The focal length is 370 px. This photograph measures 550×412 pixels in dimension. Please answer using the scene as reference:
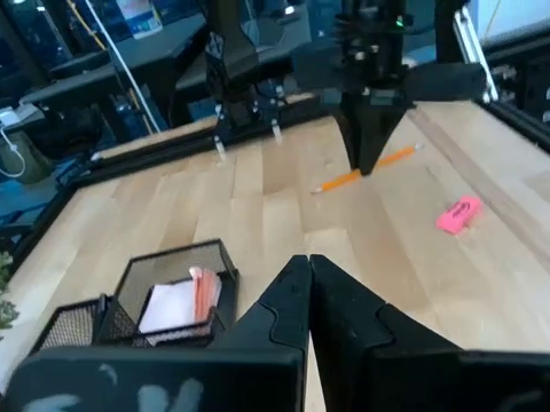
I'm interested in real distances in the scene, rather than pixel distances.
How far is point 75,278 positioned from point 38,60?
878 mm

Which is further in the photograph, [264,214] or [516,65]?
[516,65]

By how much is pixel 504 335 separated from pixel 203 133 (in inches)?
24.39

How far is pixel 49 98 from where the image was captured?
1042mm

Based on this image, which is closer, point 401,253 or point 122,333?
point 122,333

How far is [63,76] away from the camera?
1.08 metres

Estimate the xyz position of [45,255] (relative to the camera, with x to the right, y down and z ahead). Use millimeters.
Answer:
(-350, 76, 550)

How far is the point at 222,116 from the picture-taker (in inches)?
29.07

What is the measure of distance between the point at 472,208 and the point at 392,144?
0.18 meters

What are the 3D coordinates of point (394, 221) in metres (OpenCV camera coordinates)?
(0.127, 0.017, 0.398)

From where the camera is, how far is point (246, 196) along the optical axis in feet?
1.73

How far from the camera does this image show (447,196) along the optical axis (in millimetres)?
407

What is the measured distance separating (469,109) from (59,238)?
0.66 metres

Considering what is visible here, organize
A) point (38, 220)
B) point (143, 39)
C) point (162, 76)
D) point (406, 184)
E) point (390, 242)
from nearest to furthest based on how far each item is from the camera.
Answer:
point (390, 242)
point (406, 184)
point (38, 220)
point (162, 76)
point (143, 39)

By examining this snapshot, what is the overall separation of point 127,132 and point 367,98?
2650 mm

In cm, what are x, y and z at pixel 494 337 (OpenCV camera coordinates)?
(15.7, 9.4, 26.8)

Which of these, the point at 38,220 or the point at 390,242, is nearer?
the point at 390,242

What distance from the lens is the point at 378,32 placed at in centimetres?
31.1

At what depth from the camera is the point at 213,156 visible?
0.68 metres

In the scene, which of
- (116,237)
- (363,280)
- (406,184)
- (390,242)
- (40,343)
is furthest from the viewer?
(116,237)

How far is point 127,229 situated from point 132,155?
268mm

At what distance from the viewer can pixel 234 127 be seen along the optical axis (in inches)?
27.55

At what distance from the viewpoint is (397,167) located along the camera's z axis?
48.0 centimetres
